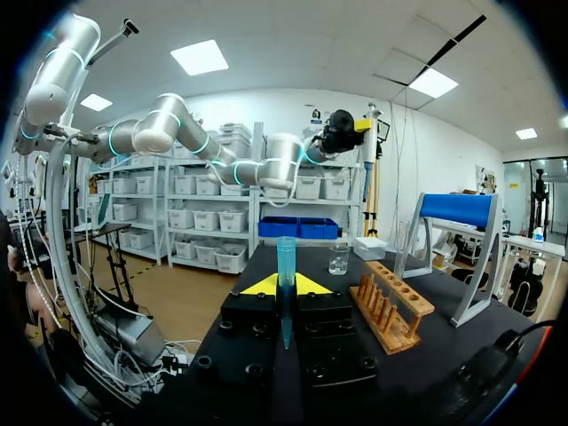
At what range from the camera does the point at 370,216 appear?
226.2cm

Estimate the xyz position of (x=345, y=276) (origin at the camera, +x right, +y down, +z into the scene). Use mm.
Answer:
(180, 216, 538)

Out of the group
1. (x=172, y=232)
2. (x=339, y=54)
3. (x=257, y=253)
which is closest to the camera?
(x=257, y=253)

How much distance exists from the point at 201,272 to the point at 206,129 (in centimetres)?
203.8

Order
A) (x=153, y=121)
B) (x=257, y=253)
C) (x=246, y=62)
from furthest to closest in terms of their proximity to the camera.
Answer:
1. (x=246, y=62)
2. (x=257, y=253)
3. (x=153, y=121)

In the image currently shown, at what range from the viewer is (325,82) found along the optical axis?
7.241 ft

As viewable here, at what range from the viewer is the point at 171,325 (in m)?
1.02

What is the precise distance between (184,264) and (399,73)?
12.604 feet

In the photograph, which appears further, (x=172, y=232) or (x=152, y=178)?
(x=172, y=232)

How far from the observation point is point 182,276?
6.130 ft

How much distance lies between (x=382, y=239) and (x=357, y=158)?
132.9 centimetres

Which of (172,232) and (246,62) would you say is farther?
(172,232)

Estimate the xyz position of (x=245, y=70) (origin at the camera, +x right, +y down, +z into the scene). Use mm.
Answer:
(-564, -1813, 1959)

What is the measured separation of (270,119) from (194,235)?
1.98 meters

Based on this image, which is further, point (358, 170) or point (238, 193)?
point (358, 170)

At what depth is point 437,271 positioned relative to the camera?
0.48 meters

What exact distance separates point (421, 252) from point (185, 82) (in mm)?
4597

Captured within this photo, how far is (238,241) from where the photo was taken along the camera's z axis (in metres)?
2.36

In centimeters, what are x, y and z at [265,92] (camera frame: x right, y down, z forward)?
(-33.3, -172.5, 243.9)

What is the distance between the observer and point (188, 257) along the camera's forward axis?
6.880ft

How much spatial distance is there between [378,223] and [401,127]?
162.4 centimetres

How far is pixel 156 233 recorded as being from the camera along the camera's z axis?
201.9cm

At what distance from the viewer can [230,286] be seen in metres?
1.81
